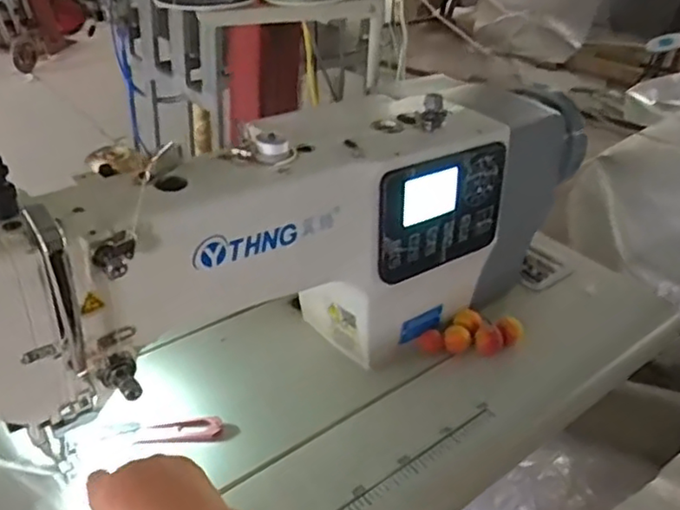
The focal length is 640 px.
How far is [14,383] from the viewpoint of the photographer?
399 mm

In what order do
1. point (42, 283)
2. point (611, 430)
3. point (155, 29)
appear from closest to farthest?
point (42, 283) < point (611, 430) < point (155, 29)

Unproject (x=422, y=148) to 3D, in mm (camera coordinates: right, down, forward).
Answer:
(68, -87, 530)

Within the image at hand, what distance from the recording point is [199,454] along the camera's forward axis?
557 millimetres

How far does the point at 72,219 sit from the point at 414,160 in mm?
261

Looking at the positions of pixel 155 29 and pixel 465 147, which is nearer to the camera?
pixel 465 147

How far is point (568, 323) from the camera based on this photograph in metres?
0.73

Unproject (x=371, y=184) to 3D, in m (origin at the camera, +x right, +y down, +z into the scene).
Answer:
(0.025, -0.055, 0.502)

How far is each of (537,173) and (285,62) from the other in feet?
2.03

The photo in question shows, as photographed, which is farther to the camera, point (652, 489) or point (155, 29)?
point (155, 29)

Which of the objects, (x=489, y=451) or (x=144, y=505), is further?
(x=489, y=451)

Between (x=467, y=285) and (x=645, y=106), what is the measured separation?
1353mm

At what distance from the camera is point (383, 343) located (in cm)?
61.1

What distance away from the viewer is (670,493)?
90.6cm

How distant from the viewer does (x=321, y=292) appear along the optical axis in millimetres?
607

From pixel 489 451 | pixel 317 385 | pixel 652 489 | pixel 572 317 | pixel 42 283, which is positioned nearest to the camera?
pixel 42 283

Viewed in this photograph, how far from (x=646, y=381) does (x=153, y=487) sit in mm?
1031

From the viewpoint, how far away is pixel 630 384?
1165 millimetres

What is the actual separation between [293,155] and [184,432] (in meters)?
0.25

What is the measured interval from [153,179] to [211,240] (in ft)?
0.19

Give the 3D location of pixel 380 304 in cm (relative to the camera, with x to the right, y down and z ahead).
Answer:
(3.5, 4.3, 56.6)

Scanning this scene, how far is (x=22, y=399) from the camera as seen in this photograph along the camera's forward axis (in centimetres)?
41.5

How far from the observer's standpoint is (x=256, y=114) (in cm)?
120.0
